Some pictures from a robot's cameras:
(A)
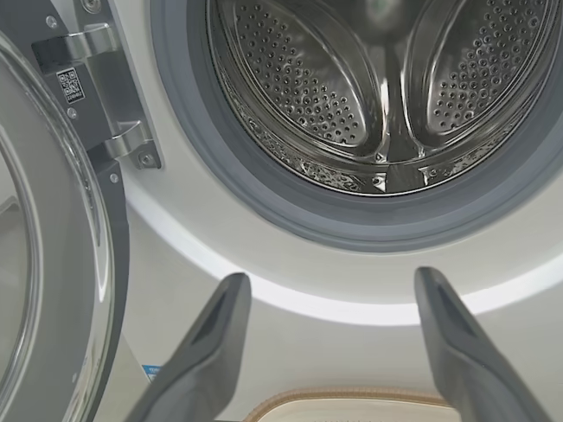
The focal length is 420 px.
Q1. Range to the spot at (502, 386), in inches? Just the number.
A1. 2.7

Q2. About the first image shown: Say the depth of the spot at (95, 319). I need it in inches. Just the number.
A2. 8.6

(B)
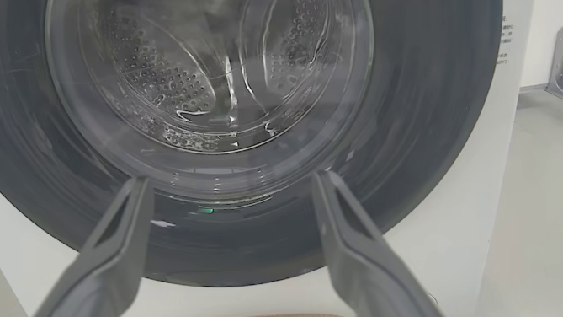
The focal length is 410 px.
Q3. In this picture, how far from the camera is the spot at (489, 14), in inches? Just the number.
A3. 13.4

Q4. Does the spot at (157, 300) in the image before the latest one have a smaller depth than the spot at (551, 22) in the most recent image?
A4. Yes.

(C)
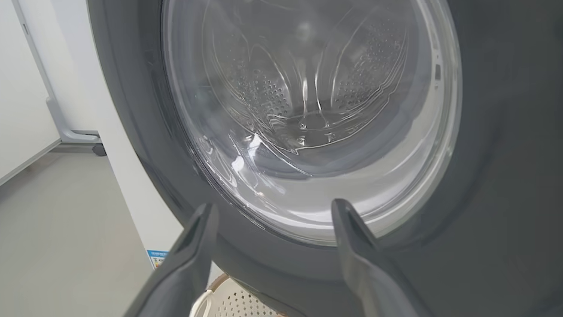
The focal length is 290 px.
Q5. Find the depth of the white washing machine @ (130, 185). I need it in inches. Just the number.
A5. 18.8

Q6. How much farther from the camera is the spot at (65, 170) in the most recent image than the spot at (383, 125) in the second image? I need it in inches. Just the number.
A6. 25.2

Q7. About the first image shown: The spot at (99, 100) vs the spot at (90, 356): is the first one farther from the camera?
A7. Yes.

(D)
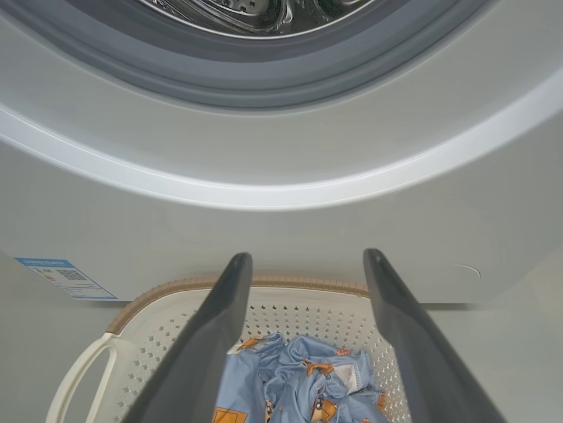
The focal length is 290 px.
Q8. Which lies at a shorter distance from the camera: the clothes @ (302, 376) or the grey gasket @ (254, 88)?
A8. grey gasket

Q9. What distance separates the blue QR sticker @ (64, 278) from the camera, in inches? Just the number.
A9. 14.4

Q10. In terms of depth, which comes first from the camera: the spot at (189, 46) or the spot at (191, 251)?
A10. spot at (189, 46)

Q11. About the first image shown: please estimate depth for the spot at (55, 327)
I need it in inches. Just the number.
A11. 8.9

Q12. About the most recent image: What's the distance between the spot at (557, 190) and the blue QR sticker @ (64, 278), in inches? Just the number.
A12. 20.4

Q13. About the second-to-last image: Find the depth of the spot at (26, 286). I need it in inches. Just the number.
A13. 24.3

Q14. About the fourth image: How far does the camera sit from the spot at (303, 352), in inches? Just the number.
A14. 13.4

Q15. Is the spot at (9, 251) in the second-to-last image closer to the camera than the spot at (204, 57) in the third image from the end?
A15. No.

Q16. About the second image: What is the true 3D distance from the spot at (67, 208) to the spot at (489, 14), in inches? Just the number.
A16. 16.7

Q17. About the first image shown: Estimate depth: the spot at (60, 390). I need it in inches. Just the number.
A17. 8.1

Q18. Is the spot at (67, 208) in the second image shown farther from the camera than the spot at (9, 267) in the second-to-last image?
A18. No.

